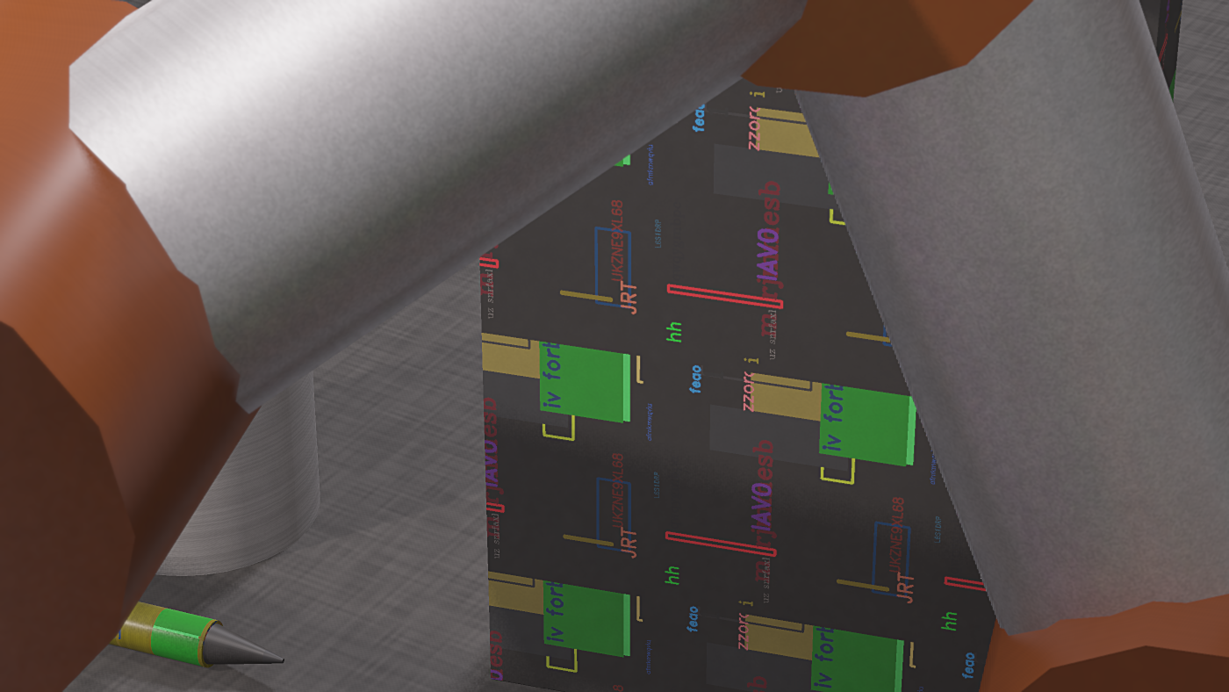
From the camera's viewpoint, the farther of the spot at x=521, y=519 and the spot at x=1184, y=661 is the spot at x=521, y=519.
Checking the spot at x=754, y=477 against the spot at x=430, y=364, the farther from the camera turns out to be the spot at x=430, y=364.
The segment joining the spot at x=754, y=477 and the spot at x=515, y=118 has a length of 12 inches.
Between the spot at x=394, y=61 and the spot at x=430, y=364, the distance is 21 inches.
The spot at x=515, y=118 appears at a camera distance of 26 inches.
Depth-wise, of the spot at x=394, y=61 and the spot at x=1174, y=27, the nearer is the spot at x=394, y=61.
